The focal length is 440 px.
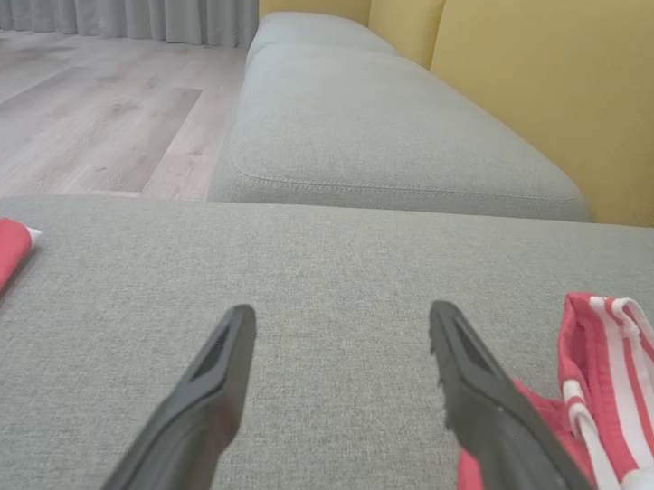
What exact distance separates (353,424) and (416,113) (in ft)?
2.260

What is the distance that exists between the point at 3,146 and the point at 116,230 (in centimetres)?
141.5

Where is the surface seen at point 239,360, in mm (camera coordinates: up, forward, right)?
(-24, 89, -18)

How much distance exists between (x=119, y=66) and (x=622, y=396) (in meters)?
2.922

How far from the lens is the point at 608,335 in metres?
0.188

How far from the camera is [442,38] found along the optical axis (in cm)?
145.6

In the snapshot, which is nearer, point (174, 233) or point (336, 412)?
point (336, 412)

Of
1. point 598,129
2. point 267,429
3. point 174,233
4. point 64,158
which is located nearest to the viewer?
point 267,429

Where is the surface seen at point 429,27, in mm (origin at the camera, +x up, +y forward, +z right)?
(757, 1577, 357)

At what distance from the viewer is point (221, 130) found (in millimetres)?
1811

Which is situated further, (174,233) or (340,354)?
(174,233)

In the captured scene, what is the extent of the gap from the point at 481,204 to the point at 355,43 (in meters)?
1.307

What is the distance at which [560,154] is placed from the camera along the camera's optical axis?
0.801 m

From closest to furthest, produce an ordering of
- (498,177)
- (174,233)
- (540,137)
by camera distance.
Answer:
(174,233)
(498,177)
(540,137)

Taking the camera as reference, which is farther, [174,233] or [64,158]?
[64,158]

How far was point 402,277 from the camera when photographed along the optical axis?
323 millimetres

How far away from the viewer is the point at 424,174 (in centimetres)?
61.8

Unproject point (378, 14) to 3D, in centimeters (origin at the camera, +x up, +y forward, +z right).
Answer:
(118.5, 234.8, 26.7)

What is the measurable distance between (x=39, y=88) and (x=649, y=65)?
232.4 centimetres

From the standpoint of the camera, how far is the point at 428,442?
20.4cm

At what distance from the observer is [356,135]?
67.6 cm

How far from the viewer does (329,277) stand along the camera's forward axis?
31.4 cm

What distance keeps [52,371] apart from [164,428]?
0.648 feet
